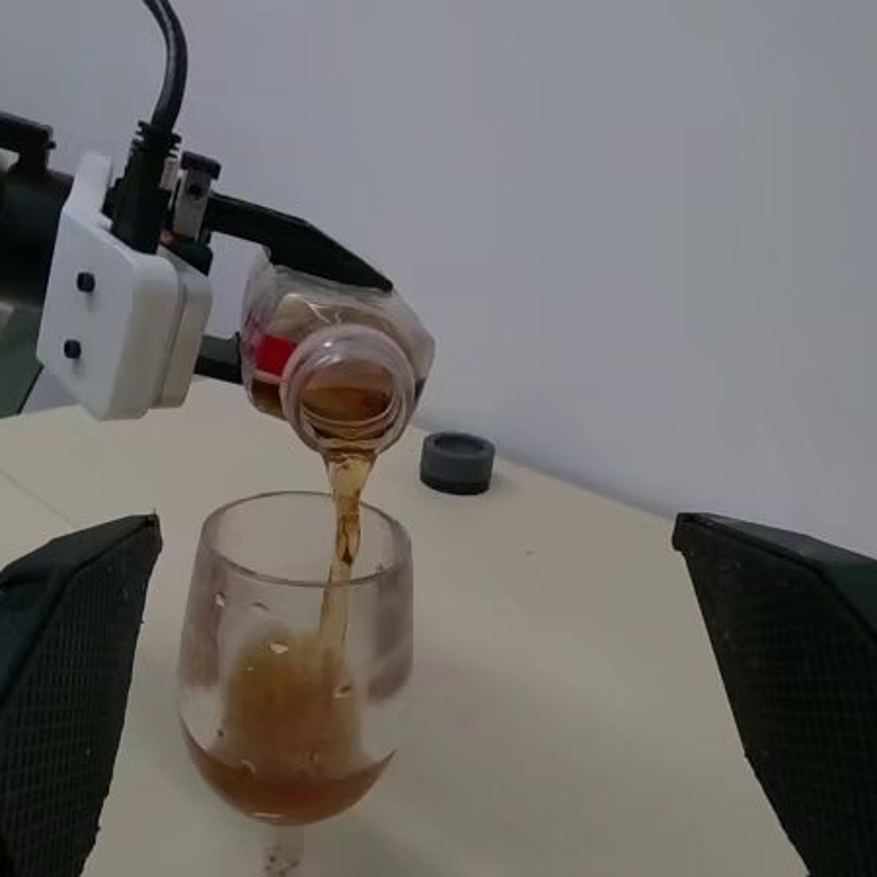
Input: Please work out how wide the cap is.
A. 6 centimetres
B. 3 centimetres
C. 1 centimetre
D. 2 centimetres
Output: A
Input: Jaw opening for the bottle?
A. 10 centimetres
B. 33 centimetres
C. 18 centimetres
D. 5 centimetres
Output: D
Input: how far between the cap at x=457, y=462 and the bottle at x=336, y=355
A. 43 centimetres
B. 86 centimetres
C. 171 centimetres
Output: A
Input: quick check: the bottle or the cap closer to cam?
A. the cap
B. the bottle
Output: B
